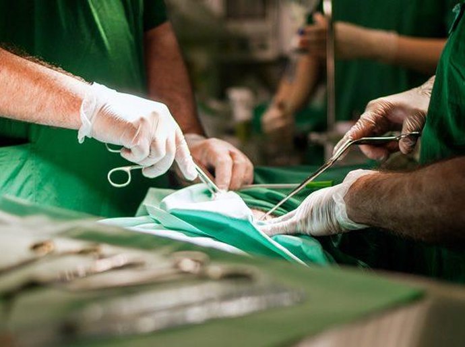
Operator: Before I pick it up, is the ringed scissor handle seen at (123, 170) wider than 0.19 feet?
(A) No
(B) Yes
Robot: A
